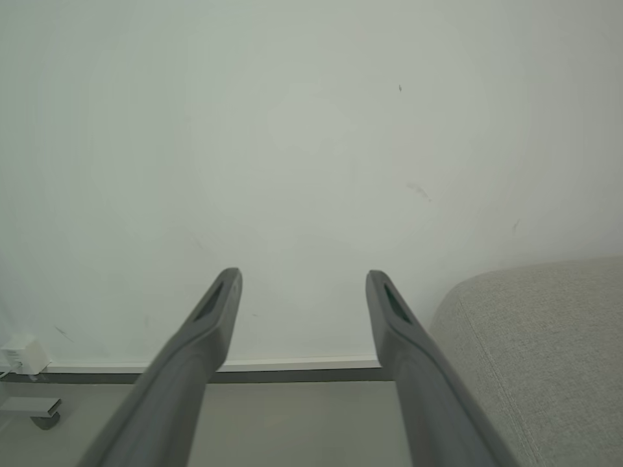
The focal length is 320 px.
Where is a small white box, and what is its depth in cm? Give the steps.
Location: (24, 354)
Edges: (14, 337), (38, 374)
Span in the image = √((38 − 14)² + (374 − 337)²) = 44 px
True span ≈ 12.1 cm
Depth = focal length × true span / span in the image = 320 × 12.1 / 44 = 88.0 cm
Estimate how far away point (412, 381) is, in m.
0.072
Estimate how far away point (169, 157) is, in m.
0.577
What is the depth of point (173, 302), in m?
0.725
